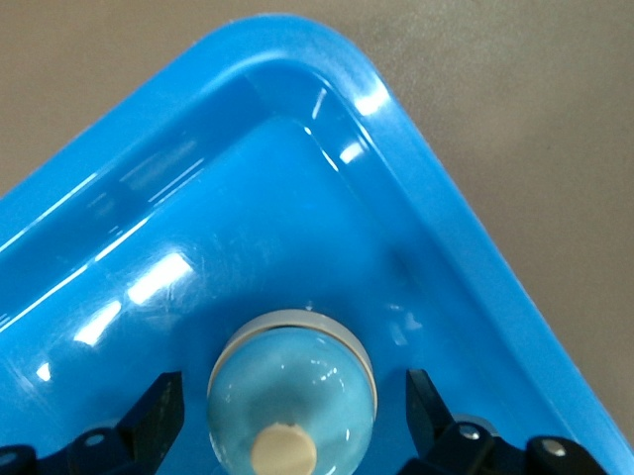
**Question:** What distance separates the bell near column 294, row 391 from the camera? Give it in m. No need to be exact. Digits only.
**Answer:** 0.12

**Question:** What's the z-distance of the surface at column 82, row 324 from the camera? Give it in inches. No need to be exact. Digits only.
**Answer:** 6

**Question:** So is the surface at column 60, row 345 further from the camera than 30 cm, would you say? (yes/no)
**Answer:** no

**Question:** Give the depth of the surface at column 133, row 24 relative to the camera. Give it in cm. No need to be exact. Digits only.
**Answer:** 14

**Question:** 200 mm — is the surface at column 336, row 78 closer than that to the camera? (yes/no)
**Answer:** yes

